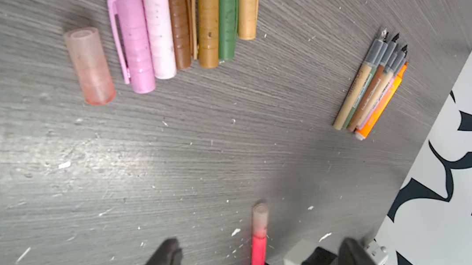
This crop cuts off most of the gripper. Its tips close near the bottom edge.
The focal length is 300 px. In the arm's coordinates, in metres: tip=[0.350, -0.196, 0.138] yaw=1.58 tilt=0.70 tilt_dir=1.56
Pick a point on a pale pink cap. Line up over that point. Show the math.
Pale pink cap: pixel (83, 41)
Going straight down, the gripper lands at: (119, 100)
Error right in the picture: about -0.013 m
Error up in the picture: about 0.042 m
Picture right, in the arm's axes = (cos(yaw), sin(yaw)) = (cos(1.58), sin(1.58)) = (-0.009, 1.000)
Picture up, in the arm's axes = (-sin(yaw), cos(yaw)) = (-1.000, -0.009)
Move = error right * picture right + error up * picture up = -0.013 * (-0.009, 1.000) + 0.042 * (-1.000, -0.009) = (-0.042, -0.013) m
Goal = tip + move = (0.350, -0.196) + (-0.042, -0.013) = (0.308, -0.209) m
Length of the move = sqrt((-0.042)^2 + (-0.013)^2) = 0.044 m
Lined up before moving (within 0.02 m)? 0.044 >= 0.02, so no
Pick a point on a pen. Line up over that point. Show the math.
Pen: pixel (377, 46)
Going straight down, the gripper lands at: (119, 100)
Error right in the picture: about 0.285 m
Error up in the picture: about -0.031 m (measured parallel to the ground, though from here the point appears above the landing spot)
Picture right, in the arm's axes = (cos(yaw), sin(yaw)) = (cos(1.58), sin(1.58)) = (-0.009, 1.000)
Picture up, in the arm's axes = (-sin(yaw), cos(yaw)) = (-1.000, -0.009)
Move = error right * picture right + error up * picture up = 0.285 * (-0.009, 1.000) + (-0.031) * (-1.000, -0.009) = (0.028, 0.285) m
Goal = tip + move = (0.350, -0.196) + (0.028, 0.285) = (0.378, 0.089) m
Length of the move = sqrt(0.028^2 + 0.285^2) = 0.286 m
Lined up before moving (within 0.02 m)? 0.286 >= 0.02, so no
